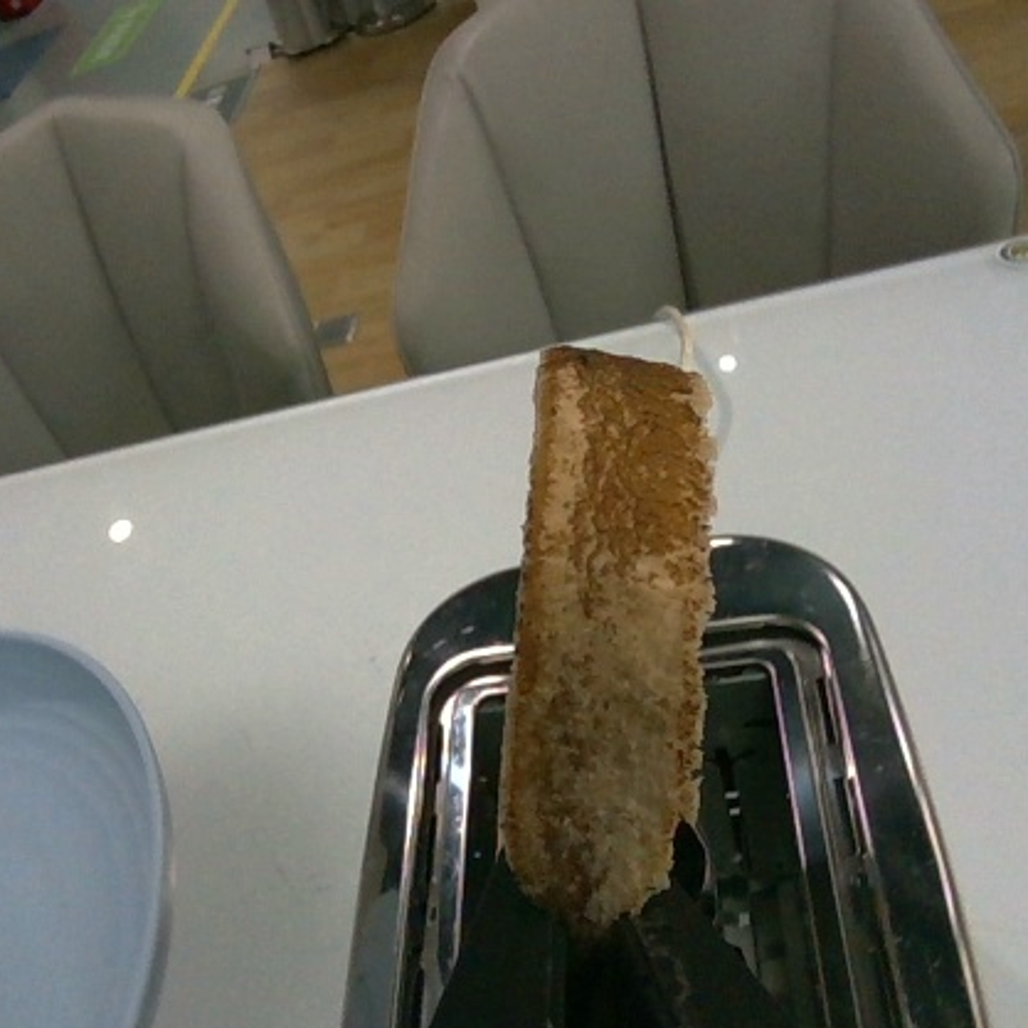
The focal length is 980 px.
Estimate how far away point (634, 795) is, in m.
0.086
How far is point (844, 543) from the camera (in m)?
0.540
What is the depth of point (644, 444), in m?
0.095
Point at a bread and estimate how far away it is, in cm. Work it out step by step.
Pixel: (602, 745)
Opposite edges: (589, 933), (630, 358)
Size in the image = sqrt((630 - 589)^2 + (933 - 358)^2) = 576 px
Real size: about 5.5 cm
Depth = focal length * real size / size in the image = 980 * 5.5 / 576 = 9.4 cm
